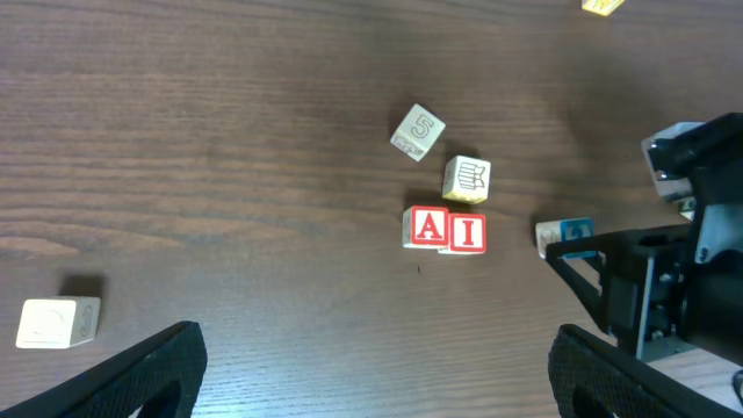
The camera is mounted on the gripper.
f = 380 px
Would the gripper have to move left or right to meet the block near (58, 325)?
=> Left.
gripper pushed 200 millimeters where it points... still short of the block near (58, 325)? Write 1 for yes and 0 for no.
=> 0
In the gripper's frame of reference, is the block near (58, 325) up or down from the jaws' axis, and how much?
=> Down: 99 millimeters.
